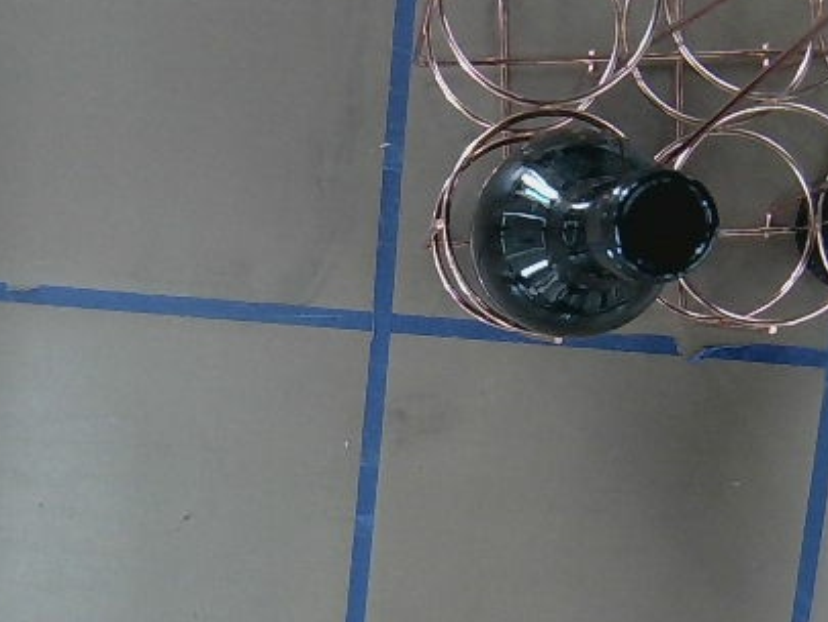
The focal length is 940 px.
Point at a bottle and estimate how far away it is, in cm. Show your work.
Location: (577, 181)
Edges: (534, 331), (630, 157)
Apparent span = √((630 − 534)² + (331 − 157)²) = 199 px
Real span ≈ 6.6 cm
Distance from the camera = focal length × real span / apparent span = 940 × 6.6 / 199 = 31.2 cm
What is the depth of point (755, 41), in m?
0.471
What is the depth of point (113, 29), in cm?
46.3
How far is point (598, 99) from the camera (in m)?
0.474
